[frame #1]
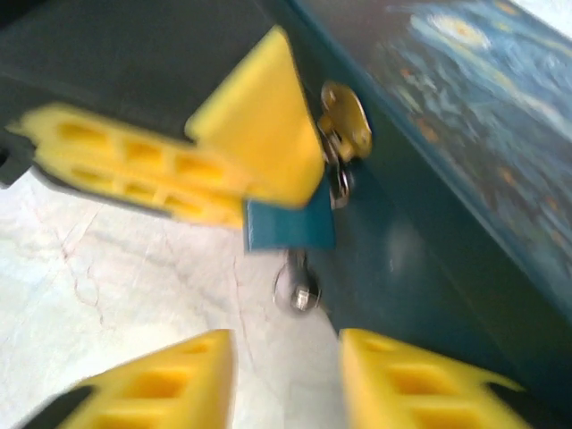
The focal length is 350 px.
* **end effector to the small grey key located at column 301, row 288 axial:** 5 millimeters
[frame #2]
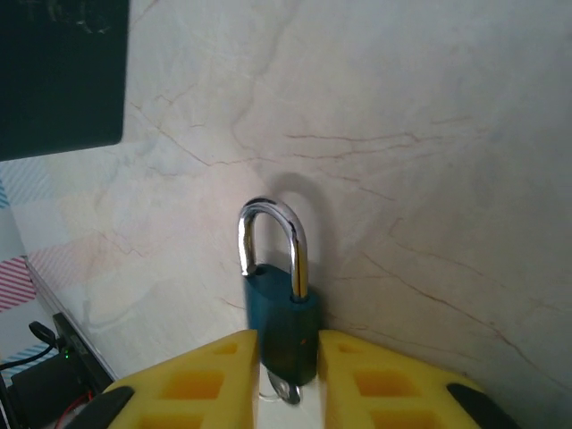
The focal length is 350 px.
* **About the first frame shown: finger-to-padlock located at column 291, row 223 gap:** 33 millimeters
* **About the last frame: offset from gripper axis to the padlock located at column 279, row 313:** 2 millimeters left, 14 millimeters up
